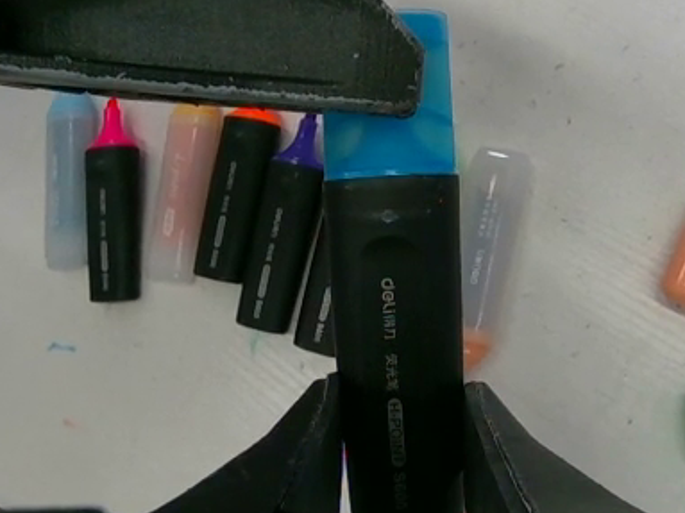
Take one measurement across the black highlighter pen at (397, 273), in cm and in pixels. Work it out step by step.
Physical size ~ 2.5 cm
Edges: (331, 275), (458, 272)
Apparent size = sqrt((458 - 331)**2 + (275 - 272)**2) = 127 px
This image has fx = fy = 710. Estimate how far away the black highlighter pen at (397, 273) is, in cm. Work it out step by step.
Distance = focal length * physical size / apparent size = 710 * 2.5 / 127 = 14.0 cm
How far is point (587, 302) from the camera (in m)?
0.276
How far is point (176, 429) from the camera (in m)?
0.318
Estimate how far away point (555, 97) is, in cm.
28.9
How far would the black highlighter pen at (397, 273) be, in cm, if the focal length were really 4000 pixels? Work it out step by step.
Distance = focal length * physical size / apparent size = 4000 * 2.5 / 127 = 78.7 cm
